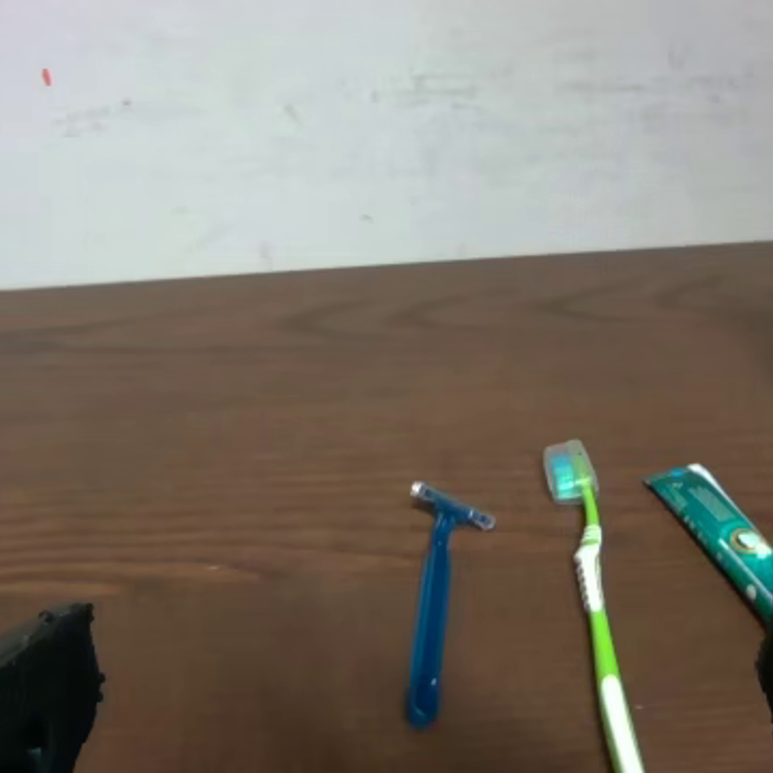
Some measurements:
With the picture turned half a revolution, where would the teal toothpaste tube lie relative to the gripper, left or right?
left
In the camera image, does the teal toothpaste tube fail to be on the gripper's left?
yes
